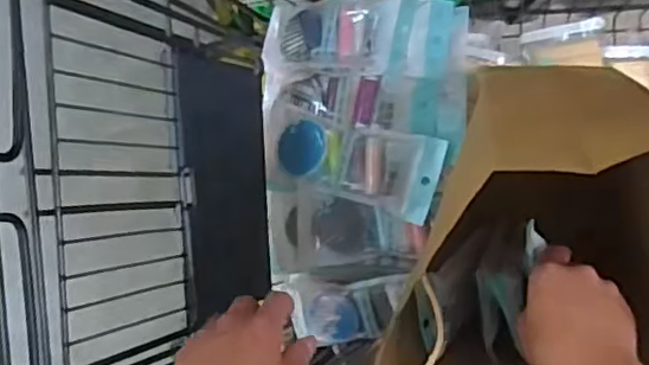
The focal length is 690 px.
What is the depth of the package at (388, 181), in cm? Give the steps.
Edges: (344, 153), (440, 177)
Real size ~ 10.7 cm
Size in the image = sqrt((440 - 344)**2 + (177 - 153)**2) = 99 px
Depth = focal length * real size / size in the image = 690 * 10.7 / 99 = 74.6 cm
